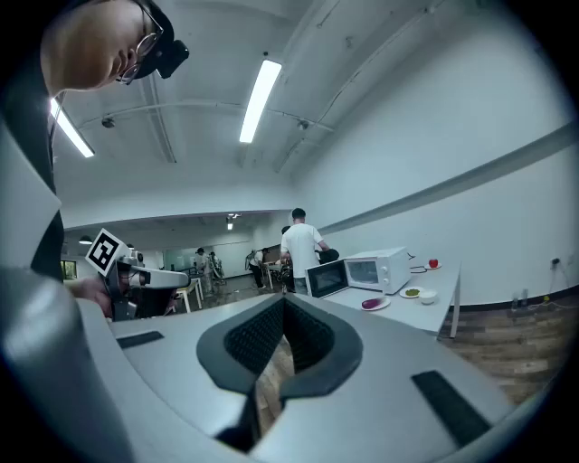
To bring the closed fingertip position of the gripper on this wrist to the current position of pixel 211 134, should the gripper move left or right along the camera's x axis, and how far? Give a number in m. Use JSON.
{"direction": "left", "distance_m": 1.441}

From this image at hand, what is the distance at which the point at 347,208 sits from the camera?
219.6 cm

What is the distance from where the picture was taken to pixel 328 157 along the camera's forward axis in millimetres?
2411

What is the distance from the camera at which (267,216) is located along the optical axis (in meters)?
5.450

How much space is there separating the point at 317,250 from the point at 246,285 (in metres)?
4.594

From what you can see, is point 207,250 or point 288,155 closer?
point 288,155

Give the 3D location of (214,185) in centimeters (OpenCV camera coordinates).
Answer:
(-162.8, -94.1, 280.3)

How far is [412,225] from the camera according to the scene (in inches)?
54.79

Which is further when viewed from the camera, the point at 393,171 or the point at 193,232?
the point at 193,232

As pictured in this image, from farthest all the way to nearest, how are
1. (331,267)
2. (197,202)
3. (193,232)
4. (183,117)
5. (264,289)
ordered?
(193,232)
(264,289)
(197,202)
(183,117)
(331,267)

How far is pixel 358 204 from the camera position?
1.988 metres

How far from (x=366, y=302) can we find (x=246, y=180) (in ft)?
10.734

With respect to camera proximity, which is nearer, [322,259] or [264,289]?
[322,259]

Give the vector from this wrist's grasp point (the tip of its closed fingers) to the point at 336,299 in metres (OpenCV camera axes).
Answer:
(0.371, 0.476, 0.795)

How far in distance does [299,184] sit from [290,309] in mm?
3523

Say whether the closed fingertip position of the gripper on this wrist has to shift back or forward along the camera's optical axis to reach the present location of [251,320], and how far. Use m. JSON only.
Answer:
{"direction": "back", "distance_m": 0.037}

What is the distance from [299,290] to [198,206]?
2.576 metres

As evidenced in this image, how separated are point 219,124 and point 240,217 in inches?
163.08

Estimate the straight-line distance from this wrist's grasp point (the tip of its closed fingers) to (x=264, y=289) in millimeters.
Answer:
4847

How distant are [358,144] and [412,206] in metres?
1.223

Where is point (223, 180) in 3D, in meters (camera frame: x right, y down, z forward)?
(-1.480, -1.089, 2.897)

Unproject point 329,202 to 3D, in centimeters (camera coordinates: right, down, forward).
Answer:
(82.3, -49.5, 256.2)

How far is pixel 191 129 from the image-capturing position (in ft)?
6.071

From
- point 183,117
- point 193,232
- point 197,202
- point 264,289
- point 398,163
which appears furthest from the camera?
point 193,232

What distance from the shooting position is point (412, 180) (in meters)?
1.237

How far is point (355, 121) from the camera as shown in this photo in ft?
5.714

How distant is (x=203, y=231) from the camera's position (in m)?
5.246
